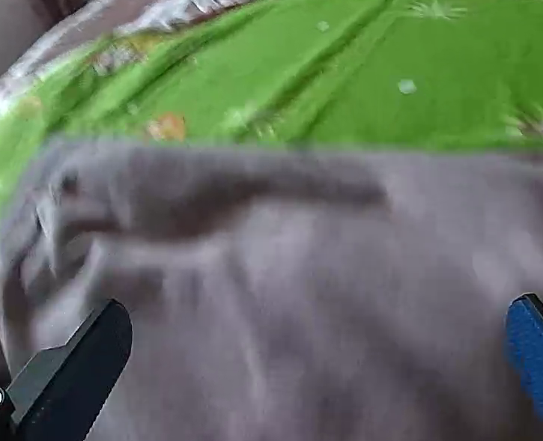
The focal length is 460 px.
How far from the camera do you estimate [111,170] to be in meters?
0.26

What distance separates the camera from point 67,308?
0.21m

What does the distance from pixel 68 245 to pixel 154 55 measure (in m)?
0.38

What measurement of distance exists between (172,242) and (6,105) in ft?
2.78

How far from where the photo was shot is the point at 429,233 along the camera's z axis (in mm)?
191

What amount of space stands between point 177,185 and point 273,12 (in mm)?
359

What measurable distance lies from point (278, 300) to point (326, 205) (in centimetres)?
6.4

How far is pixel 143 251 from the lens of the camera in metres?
0.22

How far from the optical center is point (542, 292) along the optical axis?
0.15 metres

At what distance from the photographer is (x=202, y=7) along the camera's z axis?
938 millimetres

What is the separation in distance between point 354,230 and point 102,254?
12.4cm

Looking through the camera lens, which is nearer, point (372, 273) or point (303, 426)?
point (303, 426)

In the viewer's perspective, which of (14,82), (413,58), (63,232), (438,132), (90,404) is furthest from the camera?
(14,82)

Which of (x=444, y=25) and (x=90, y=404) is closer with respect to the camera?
(x=90, y=404)

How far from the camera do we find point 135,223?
23.7 centimetres

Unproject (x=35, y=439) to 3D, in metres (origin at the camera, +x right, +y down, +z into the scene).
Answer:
(-0.043, 0.040, 0.069)

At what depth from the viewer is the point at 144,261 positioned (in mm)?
216

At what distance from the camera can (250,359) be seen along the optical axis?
0.17 metres

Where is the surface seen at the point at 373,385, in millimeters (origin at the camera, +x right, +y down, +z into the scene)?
(33, 56, 147)

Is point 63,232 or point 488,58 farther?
point 488,58

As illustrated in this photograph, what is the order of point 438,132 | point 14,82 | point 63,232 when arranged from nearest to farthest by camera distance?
point 63,232
point 438,132
point 14,82

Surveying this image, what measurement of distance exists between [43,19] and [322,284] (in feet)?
7.64

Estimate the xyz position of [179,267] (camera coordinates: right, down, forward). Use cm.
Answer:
(-4.2, 2.2, 21.0)
